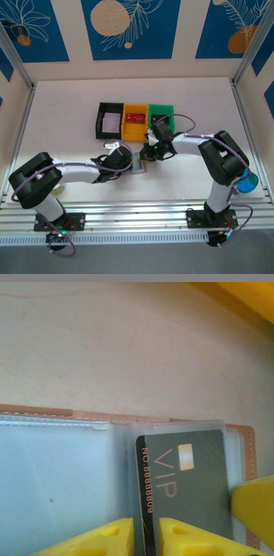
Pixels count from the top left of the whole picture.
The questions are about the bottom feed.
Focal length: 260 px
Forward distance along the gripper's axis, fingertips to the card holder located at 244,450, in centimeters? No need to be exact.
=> Around 5cm to go.
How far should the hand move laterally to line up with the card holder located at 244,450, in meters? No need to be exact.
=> 0.05m right, more or less.
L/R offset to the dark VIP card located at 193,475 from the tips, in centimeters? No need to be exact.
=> Maybe 2cm right.
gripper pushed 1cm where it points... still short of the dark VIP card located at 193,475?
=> yep
